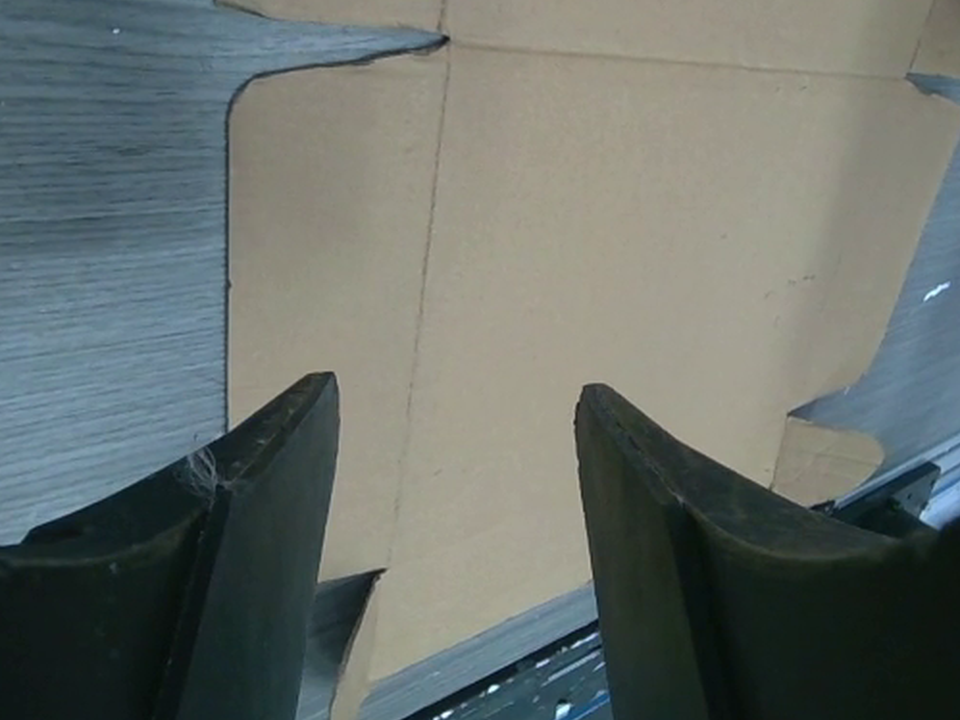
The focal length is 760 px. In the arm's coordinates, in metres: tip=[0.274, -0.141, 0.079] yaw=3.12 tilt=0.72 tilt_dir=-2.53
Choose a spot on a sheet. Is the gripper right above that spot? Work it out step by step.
Sheet: pixel (653, 218)
Where the gripper would land: (300, 260)
Offset right in the picture ≈ 0.137 m
Offset up in the picture ≈ -0.018 m (measured in the arm's xy plane; from this camera angle, the point appears above the landing spot)
Picture right, in the arm's axes = (cos(yaw), sin(yaw)) = (cos(3.12), sin(3.12)) = (-1.000, 0.022)
Picture up, in the arm's axes = (-sin(yaw), cos(yaw)) = (-0.022, -1.000)
Move = offset right × picture right + offset up × picture up = 0.137 × (-1.000, 0.022) + (-0.018) × (-0.022, -1.000) = (-0.137, 0.021) m
New position = tip + move = (0.274, -0.141) + (-0.137, 0.021) = (0.137, -0.120) m
Distance to move = √((-0.137)² + 0.021²) = 0.139 m
Lined up (within 0.02 m)? 0.139 ≥ 0.02, so no
